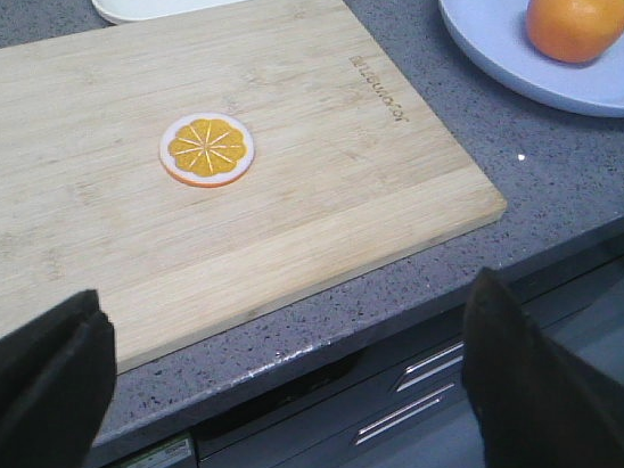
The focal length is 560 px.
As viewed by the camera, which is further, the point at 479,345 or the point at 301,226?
the point at 301,226

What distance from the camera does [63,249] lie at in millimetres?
294

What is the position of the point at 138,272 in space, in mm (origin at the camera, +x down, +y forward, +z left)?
(20, 293, 91)

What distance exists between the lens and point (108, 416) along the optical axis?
26.8 centimetres

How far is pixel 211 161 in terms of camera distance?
0.334 meters

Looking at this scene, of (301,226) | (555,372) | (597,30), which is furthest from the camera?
(597,30)

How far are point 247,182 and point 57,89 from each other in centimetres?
13.9

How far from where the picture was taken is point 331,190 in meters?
0.339

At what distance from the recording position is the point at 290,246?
1.031 feet

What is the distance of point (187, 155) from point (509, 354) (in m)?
0.273

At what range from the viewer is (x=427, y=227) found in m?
0.333

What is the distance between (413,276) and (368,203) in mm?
51

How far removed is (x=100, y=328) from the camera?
0.098m

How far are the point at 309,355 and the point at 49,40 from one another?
27.4 cm

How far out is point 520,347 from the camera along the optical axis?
9.0 cm

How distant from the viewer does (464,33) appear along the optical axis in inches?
16.32

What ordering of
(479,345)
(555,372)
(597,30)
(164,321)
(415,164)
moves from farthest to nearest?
(597,30)
(415,164)
(164,321)
(479,345)
(555,372)

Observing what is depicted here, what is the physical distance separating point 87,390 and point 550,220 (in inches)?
12.97

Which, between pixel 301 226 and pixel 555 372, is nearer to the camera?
pixel 555 372

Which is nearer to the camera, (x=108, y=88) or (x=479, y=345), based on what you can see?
(x=479, y=345)

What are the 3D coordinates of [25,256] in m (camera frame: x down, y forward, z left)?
(0.012, 0.290, 0.148)

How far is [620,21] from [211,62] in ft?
0.977

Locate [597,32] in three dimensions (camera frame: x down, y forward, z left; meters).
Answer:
(-0.148, 0.412, -0.210)
